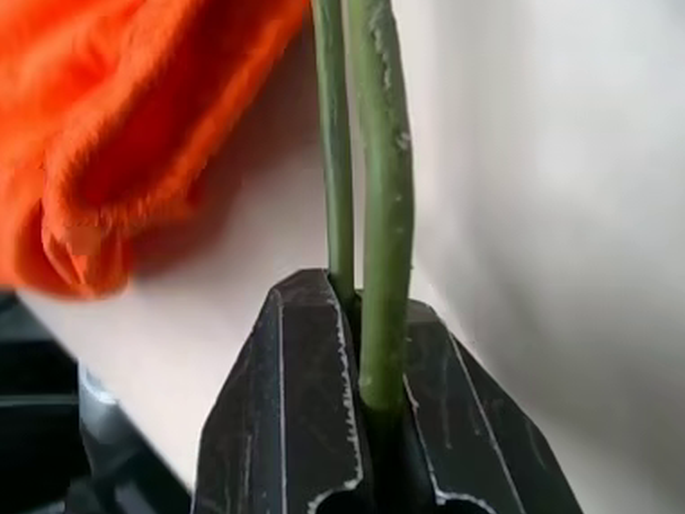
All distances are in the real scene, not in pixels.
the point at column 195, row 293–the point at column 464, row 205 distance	7.5 centimeters
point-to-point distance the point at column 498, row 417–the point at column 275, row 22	8.8 centimeters
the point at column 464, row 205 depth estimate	11.7 centimeters
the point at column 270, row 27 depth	12.9 centimeters
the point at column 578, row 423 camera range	10.7 centimeters
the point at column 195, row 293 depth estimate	16.5 centimeters
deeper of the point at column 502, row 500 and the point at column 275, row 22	the point at column 275, row 22
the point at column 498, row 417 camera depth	6.7 centimeters
